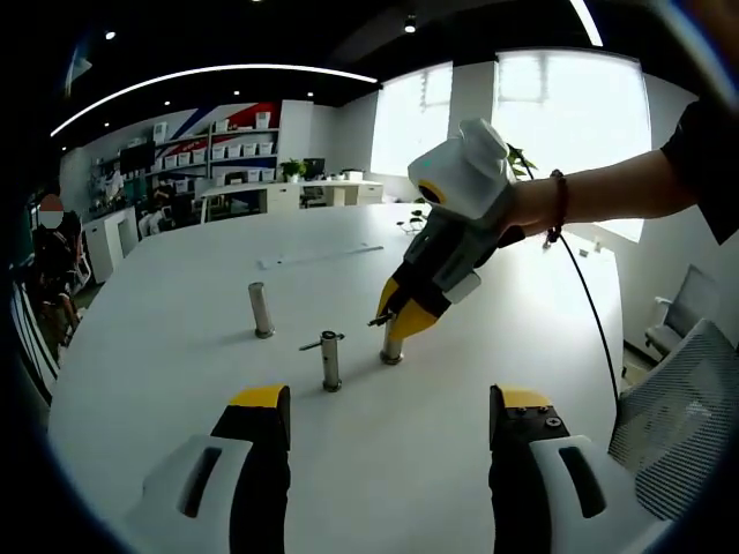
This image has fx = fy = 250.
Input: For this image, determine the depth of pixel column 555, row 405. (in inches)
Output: I'd estimate 7 inches.
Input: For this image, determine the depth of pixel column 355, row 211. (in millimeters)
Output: About 1029 millimeters.
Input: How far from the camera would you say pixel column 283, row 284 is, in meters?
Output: 0.39 meters or so.
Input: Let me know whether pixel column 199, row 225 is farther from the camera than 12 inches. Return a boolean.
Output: true
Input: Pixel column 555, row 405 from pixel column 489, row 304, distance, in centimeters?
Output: I get 22 centimeters.
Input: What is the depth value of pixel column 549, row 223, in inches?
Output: Maybe 8 inches.
